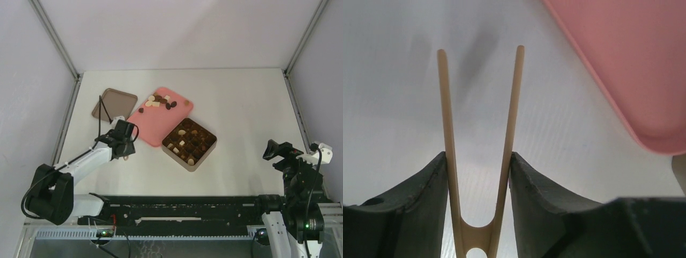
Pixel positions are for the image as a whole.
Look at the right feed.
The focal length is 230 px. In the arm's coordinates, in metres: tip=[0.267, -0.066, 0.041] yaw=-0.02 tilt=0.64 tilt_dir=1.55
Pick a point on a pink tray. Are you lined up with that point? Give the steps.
Pink tray: pixel (639, 64)
Where the gripper would land if lowered vertically: (479, 142)
Gap right in the image ≈ 0.116 m
Gap up in the image ≈ 0.058 m
Image right, in the arm's axes = (cos(yaw), sin(yaw)) = (cos(-0.02), sin(-0.02)) = (1.000, -0.020)
Image up, in the arm's axes = (-sin(yaw), cos(yaw)) = (0.020, 1.000)
Move = gap right × image right + gap up × image up = 0.116 × (1.000, -0.020) + 0.058 × (0.020, 1.000) = (0.117, 0.056) m
Target = tip + move = (0.267, -0.066) + (0.117, 0.056) = (0.384, -0.010) m
Distance to move = √(0.117² + 0.056²) = 0.130 m
Lined up (within 0.02 m)? 0.130 ≥ 0.02, so no
